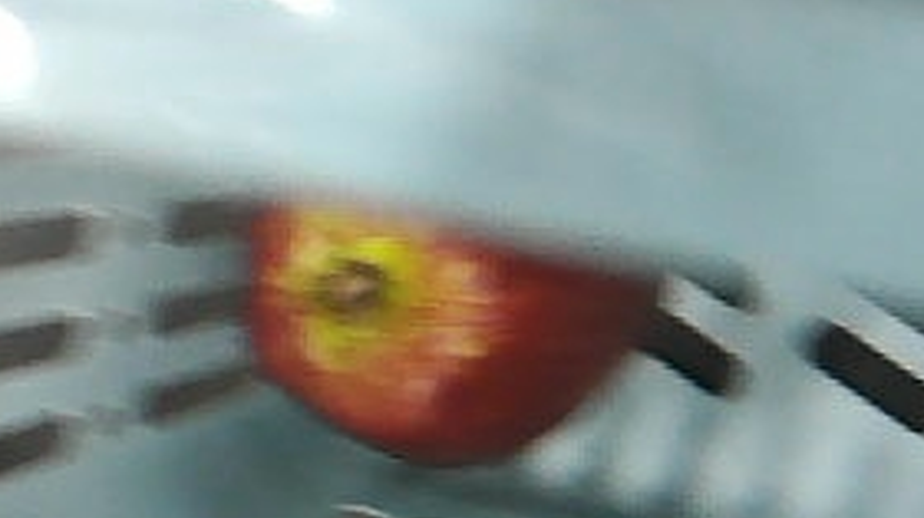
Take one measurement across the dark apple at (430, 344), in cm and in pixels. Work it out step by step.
Real size: about 5.9 cm
Endpoints: (250, 299), (599, 387)
Size in the image = sqrt((599 - 250)^2 + (387 - 299)^2) = 360 px
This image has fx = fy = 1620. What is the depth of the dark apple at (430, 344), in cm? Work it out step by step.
Depth = focal length * real size / size in the image = 1620 * 5.9 / 360 = 26.6 cm
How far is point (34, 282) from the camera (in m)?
0.241
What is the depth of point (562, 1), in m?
0.084
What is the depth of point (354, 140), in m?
0.089
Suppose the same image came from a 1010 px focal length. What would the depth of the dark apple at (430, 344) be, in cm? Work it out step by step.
Depth = focal length * real size / size in the image = 1010 * 5.9 / 360 = 16.6 cm
